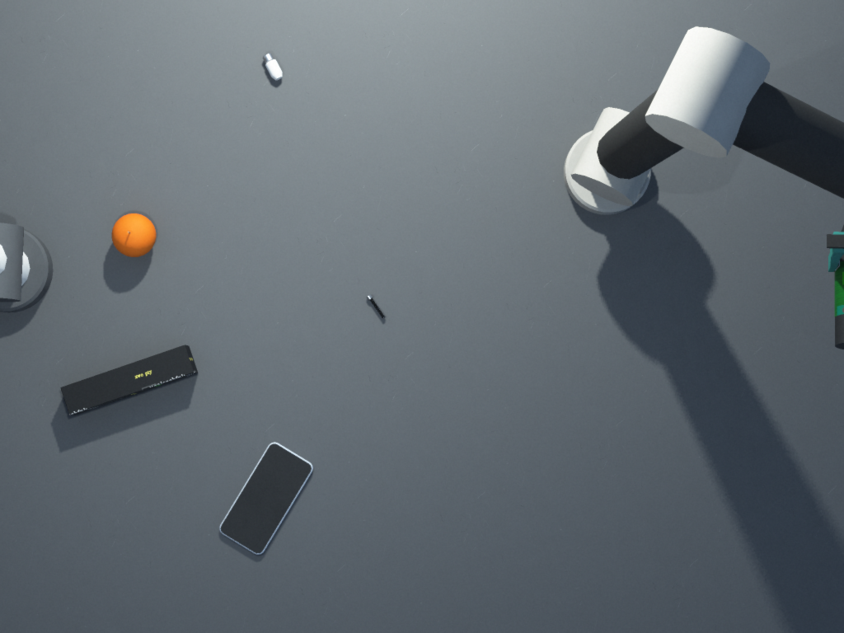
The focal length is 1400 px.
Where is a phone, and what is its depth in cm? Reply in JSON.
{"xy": [266, 498], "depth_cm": 212.5}
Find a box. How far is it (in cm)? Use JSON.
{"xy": [128, 380], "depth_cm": 210.5}
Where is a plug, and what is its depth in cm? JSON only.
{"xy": [273, 67], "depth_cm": 215.8}
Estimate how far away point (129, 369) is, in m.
2.11
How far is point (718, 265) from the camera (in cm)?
215.7
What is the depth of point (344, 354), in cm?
214.8
